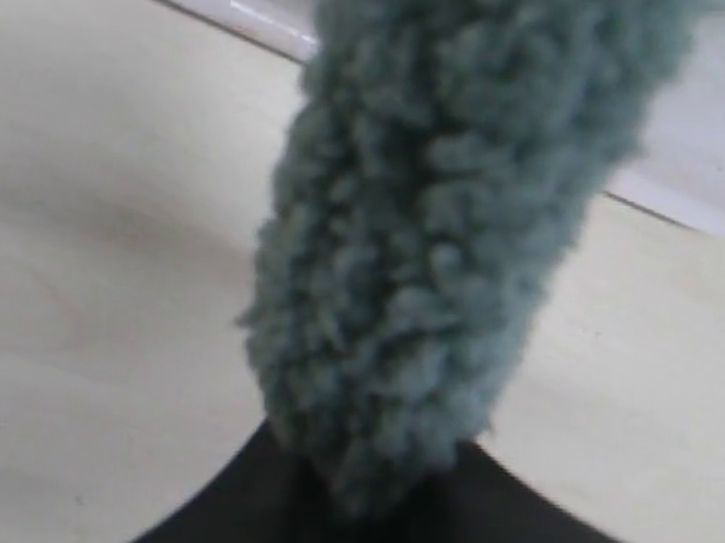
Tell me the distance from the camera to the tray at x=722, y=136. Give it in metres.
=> 0.207 meters
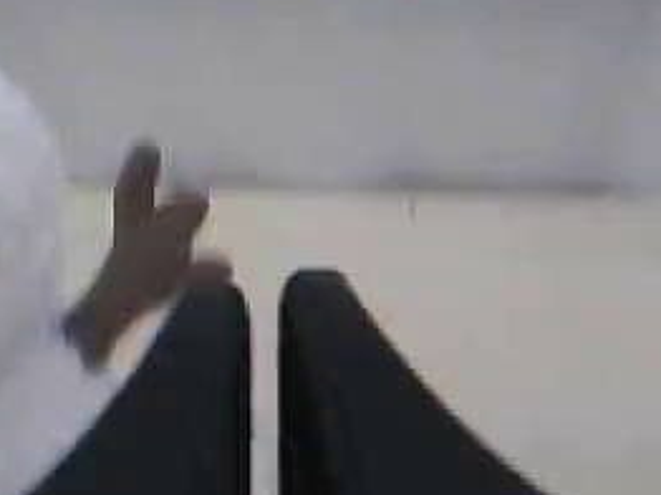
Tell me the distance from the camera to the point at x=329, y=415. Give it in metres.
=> 0.091 meters
